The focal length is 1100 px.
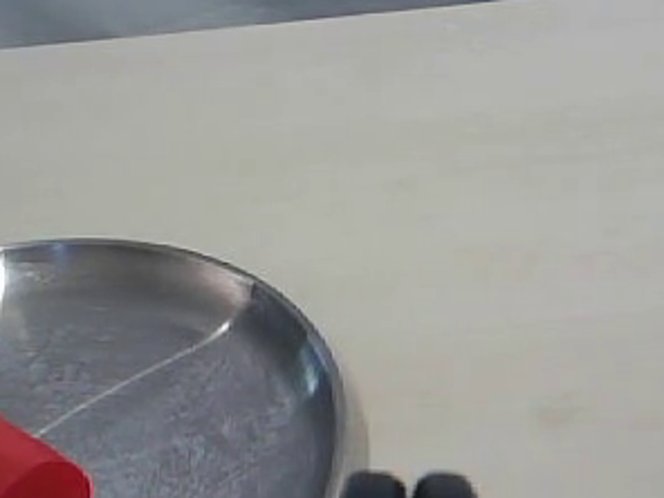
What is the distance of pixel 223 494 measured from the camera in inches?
13.10

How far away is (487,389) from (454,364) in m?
0.018

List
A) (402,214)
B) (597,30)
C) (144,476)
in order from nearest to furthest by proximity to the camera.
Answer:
(144,476)
(402,214)
(597,30)

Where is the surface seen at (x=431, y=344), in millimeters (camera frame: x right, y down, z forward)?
(35, 34, 388)

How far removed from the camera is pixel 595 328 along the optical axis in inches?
15.03

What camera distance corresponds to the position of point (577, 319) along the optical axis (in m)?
0.387

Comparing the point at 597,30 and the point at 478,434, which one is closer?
the point at 478,434

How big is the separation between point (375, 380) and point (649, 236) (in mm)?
127

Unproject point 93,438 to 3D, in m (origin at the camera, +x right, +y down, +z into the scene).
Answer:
(-0.078, 0.062, 0.363)

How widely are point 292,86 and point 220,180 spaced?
0.320 ft

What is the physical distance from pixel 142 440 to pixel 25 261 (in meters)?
0.113

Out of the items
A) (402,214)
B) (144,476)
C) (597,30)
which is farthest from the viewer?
(597,30)

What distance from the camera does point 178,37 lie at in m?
0.652

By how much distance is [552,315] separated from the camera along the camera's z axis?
391mm

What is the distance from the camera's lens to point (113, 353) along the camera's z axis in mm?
397

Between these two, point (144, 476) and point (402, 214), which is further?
point (402, 214)

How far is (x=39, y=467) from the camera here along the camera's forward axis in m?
0.272

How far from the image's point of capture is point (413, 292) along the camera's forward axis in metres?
0.415

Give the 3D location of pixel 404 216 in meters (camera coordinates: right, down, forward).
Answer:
(0.031, -0.014, 0.461)

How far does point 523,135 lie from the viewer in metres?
0.507

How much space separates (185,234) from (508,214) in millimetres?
136

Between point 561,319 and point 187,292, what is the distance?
13.7cm
